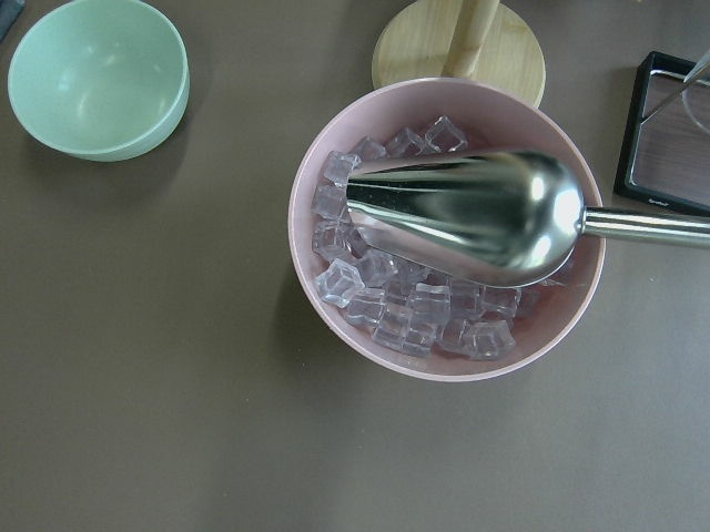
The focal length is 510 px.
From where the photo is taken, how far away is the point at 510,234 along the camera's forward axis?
0.302 meters

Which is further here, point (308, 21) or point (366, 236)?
point (308, 21)

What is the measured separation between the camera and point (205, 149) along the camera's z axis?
432 mm

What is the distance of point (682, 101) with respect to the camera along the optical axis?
1.469 feet

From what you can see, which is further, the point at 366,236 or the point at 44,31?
the point at 44,31

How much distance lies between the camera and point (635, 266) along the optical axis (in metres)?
0.415

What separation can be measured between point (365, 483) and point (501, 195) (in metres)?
0.228

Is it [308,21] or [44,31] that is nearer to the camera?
[44,31]

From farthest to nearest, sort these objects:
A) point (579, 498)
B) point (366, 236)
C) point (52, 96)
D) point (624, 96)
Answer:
point (624, 96) > point (52, 96) > point (579, 498) > point (366, 236)

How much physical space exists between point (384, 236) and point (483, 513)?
0.215 metres

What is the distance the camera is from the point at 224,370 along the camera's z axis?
391mm

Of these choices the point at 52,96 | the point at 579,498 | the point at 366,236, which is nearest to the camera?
the point at 366,236

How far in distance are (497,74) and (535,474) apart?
0.323 metres

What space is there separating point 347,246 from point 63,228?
239 mm

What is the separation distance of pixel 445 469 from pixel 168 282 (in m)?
0.256

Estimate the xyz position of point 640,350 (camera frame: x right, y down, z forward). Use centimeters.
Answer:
(22.2, 6.8, 40.0)

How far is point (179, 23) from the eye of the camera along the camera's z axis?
458 millimetres

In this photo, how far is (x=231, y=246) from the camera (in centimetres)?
41.3

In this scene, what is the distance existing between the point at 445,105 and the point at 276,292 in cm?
18.9

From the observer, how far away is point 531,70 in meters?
0.439

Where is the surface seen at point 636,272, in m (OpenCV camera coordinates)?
(0.226, 0.006, 0.414)

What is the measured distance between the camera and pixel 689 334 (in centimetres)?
40.3

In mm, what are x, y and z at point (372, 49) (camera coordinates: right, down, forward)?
(14, -191, 455)
